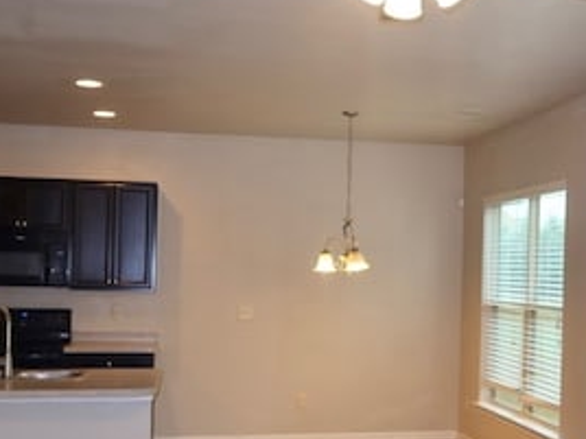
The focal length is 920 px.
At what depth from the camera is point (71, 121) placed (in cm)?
741

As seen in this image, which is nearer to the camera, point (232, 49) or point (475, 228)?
point (232, 49)

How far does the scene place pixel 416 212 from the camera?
8.08 meters

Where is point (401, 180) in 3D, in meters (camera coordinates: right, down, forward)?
(0.96, -0.35, 8.06)

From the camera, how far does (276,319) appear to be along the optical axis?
7.85 metres

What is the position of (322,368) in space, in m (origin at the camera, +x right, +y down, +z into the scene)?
(0.26, 1.28, 7.87)

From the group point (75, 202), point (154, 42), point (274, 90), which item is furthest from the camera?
point (75, 202)

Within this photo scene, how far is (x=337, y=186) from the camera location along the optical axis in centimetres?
800

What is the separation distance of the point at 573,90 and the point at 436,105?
40.0 inches

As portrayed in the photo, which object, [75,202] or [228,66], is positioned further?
[75,202]

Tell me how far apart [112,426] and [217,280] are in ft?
9.36

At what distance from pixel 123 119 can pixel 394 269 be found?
8.54ft

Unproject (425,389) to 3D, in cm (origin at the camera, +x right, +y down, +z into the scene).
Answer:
(117, 151, 800)

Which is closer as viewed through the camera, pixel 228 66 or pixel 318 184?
pixel 228 66

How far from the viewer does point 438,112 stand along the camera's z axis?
6464 millimetres

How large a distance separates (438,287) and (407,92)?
8.89ft

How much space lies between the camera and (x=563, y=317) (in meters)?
5.95

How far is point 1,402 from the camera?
4953 millimetres

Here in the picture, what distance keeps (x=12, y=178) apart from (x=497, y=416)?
4144mm

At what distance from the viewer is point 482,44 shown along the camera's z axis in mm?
4545

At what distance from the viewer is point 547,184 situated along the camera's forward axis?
6.21 meters

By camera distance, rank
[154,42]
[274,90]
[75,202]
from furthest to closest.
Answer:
[75,202] > [274,90] > [154,42]

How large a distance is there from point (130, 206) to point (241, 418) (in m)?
2.00
